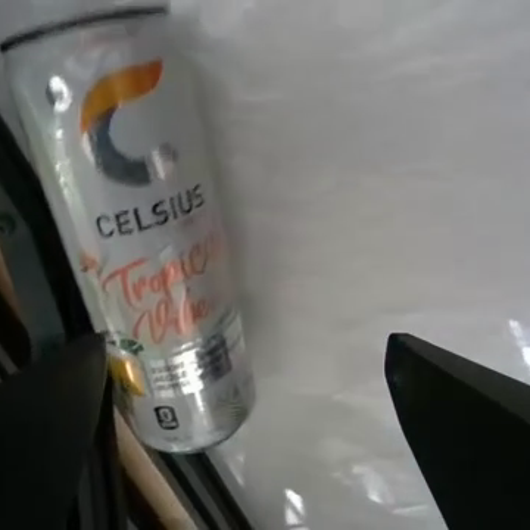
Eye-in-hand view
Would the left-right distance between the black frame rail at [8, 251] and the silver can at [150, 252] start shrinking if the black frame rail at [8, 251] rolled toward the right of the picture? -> Yes.
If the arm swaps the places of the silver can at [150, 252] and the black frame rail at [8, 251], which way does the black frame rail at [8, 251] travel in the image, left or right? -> Right.
